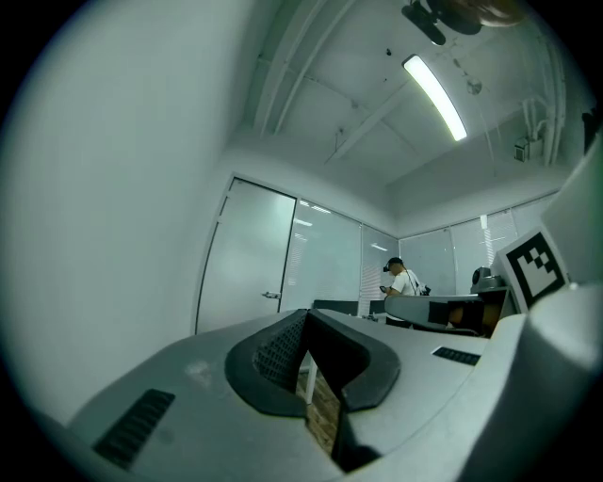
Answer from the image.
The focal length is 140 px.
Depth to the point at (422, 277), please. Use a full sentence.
Seen from the camera, the point at (422, 277) lies at a depth of 92.3 inches.
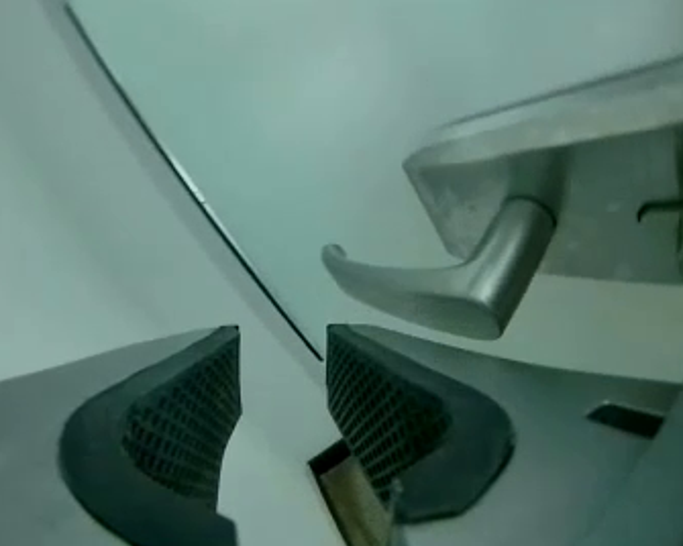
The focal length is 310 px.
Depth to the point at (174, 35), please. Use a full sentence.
Seen from the camera, the point at (174, 35) lies at a depth of 22.8 inches.
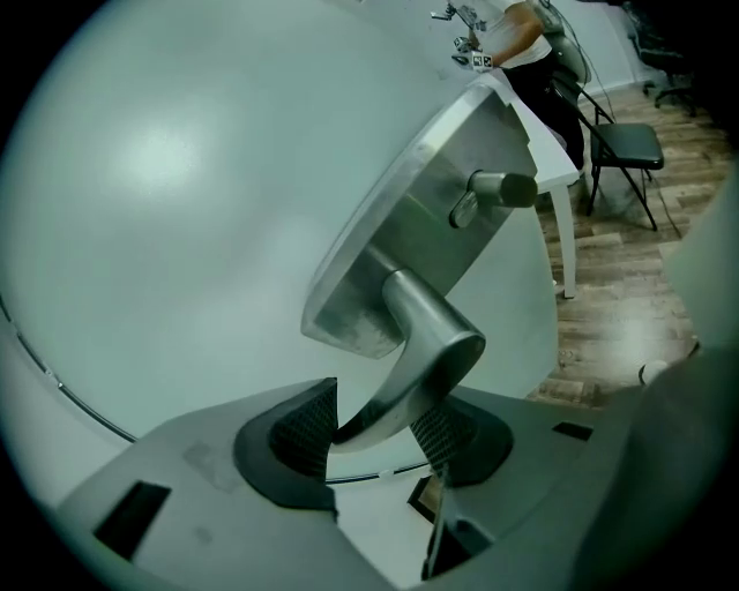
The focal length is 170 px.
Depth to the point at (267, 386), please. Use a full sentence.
Seen from the camera, the point at (267, 386) lies at a depth of 17.1 inches.
